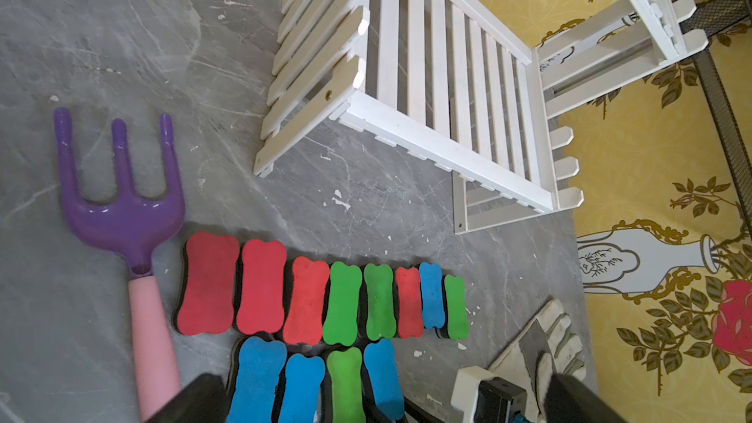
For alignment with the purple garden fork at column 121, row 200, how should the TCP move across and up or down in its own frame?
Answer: It's 18.9 cm left and 2.5 cm down in the gripper's frame.
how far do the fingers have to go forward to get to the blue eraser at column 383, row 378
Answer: Still 16.3 cm.
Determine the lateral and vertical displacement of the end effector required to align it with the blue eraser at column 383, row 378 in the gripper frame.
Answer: To center the blue eraser at column 383, row 378 on the tool axis, the gripper moves 0.4 cm right and 21.0 cm down.
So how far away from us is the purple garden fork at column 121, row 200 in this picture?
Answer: Around 25.0 cm.
